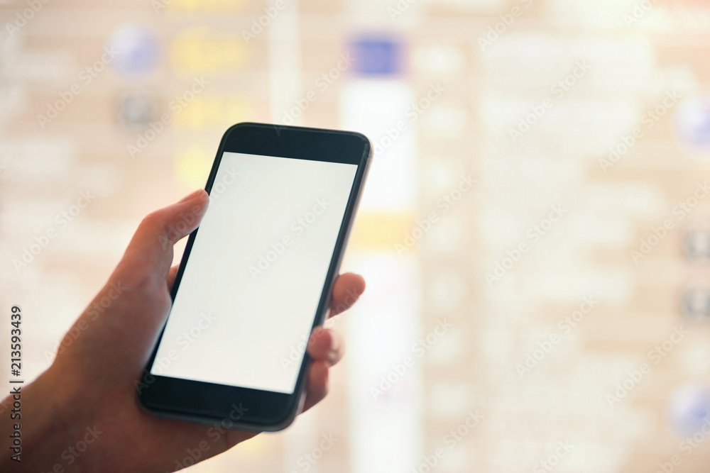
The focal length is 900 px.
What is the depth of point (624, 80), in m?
0.59
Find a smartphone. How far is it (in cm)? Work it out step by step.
Position in the image: (257, 276)
Edges: (201, 420), (312, 129)
Size in pixels = sqrt((312 - 201)**2 + (420 - 129)**2) = 311 px
Real size ~ 13.6 cm
Depth = focal length * real size / size in pixels = 900 * 13.6 / 311 = 39.4 cm
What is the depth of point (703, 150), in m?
0.59
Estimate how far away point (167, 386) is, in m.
0.38
